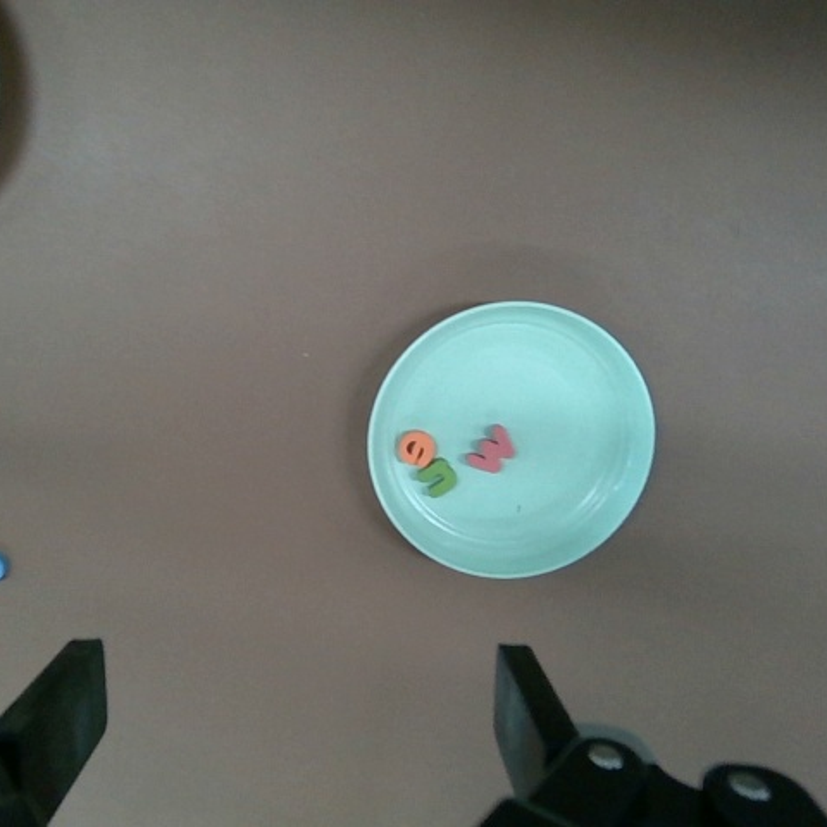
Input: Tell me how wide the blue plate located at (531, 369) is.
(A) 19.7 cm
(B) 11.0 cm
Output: (A)
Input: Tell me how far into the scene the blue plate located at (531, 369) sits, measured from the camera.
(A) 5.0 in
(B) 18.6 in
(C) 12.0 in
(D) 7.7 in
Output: (B)
